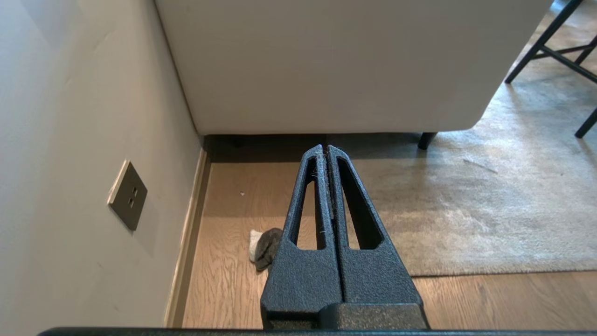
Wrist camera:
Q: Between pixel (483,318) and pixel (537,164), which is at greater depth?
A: pixel (537,164)
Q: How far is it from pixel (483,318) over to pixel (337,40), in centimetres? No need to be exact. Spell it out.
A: seventy-four centimetres
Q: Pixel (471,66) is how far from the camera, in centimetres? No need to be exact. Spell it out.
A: seventy-five centimetres
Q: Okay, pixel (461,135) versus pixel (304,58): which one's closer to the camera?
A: pixel (304,58)
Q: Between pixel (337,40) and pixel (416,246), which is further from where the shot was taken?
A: pixel (416,246)
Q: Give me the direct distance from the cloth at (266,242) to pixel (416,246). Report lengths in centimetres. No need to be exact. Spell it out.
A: forty-one centimetres
